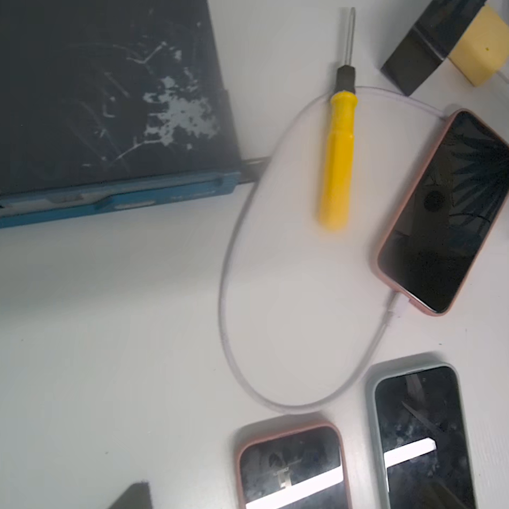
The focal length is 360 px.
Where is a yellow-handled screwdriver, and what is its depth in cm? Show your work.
Pixel: (343, 100)
Edges: (331, 230), (354, 8)
Span in the image = sqrt((354 - 331)^2 + (230 - 8)^2) = 223 px
Physical span: about 16.6 cm
Distance from the camera = focal length * physical span / span in the image = 360 * 16.6 / 223 = 26.8 cm
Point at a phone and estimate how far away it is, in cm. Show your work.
Pixel: (453, 201)
Edges: (404, 293), (490, 129)
Span in the image = sqrt((490 - 404)^2 + (293 - 129)^2) = 185 px
Physical span: about 14.9 cm
Distance from the camera = focal length * physical span / span in the image = 360 * 14.9 / 185 = 29.0 cm
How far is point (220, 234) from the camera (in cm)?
24.6
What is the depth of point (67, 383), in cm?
21.7
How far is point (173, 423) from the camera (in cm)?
23.0
